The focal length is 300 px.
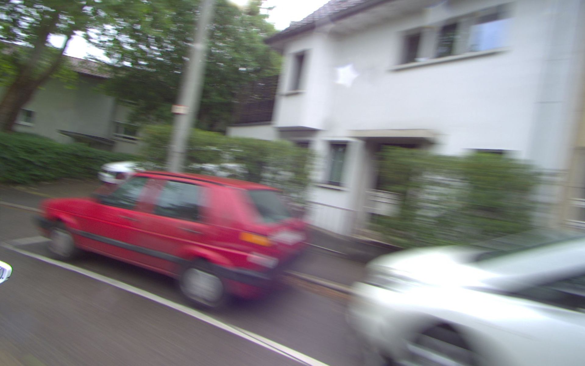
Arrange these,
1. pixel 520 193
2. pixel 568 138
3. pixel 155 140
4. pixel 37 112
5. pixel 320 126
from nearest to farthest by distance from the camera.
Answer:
pixel 520 193 → pixel 568 138 → pixel 155 140 → pixel 320 126 → pixel 37 112

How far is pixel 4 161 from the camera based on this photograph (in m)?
9.69

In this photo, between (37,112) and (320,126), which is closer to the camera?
(320,126)

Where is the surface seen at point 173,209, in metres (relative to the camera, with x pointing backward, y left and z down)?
(-3.82, 1.53, 0.23)

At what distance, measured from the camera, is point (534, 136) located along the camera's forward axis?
5753 mm

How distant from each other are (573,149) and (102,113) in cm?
2613

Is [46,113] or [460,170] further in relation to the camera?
[46,113]

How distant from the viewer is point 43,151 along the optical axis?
10.6 m

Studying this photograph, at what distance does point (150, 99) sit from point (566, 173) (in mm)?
18708

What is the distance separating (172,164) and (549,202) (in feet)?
25.6

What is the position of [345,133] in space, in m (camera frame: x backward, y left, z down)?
(-9.14, -1.56, -1.69)

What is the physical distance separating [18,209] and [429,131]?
9660mm

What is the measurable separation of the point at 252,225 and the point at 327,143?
6.99 metres

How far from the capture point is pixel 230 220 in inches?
126

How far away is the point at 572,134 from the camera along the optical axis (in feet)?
17.8

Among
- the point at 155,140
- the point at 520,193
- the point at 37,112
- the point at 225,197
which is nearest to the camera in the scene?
the point at 225,197

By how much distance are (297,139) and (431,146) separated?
4.81 metres

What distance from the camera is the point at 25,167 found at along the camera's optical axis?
10.3 metres

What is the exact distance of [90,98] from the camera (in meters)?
22.2

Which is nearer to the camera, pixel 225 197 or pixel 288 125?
pixel 225 197

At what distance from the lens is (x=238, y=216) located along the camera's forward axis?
3.21 meters

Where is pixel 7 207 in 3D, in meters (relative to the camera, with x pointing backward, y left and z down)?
(-7.30, 6.95, 0.37)

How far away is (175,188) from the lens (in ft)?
11.7
